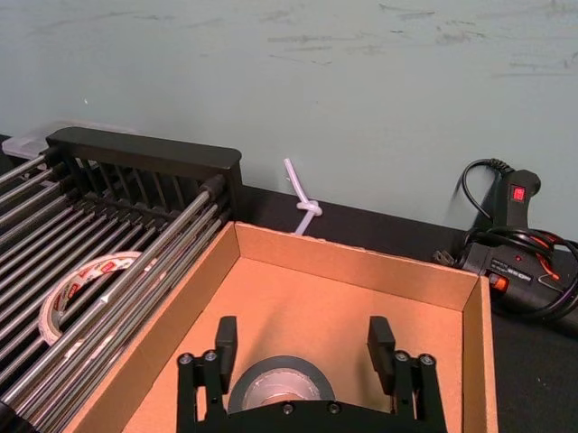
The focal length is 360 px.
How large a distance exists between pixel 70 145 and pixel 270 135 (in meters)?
0.195

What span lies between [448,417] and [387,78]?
9.82 inches

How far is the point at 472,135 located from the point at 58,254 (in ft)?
1.254

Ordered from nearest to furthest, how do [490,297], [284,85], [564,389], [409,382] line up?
1. [409,382]
2. [564,389]
3. [490,297]
4. [284,85]

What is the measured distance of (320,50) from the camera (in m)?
0.300

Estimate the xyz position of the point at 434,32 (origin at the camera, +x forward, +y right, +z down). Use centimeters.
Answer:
(26.0, 10.6, -14.0)

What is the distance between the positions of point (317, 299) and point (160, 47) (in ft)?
0.981

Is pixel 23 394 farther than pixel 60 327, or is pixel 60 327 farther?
pixel 60 327

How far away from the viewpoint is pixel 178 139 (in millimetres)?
432

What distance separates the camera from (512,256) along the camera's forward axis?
0.832ft

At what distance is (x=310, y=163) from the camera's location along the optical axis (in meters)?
0.373

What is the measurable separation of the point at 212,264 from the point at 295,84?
18.0cm

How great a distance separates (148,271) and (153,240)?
0.416 ft

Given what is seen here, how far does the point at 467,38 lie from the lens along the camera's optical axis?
25.5 cm

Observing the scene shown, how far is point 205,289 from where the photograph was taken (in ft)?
0.916

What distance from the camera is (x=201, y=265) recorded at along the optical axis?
10.62 inches

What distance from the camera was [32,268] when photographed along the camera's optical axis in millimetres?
322

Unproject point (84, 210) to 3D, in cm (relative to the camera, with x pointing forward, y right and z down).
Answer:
(38.2, -22.4, -1.2)

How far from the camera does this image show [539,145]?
277mm

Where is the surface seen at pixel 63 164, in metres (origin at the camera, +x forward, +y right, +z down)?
(0.362, -0.234, -0.059)

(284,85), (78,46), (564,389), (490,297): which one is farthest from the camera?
(78,46)

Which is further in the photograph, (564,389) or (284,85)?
(284,85)

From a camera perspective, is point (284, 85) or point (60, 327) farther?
point (284, 85)
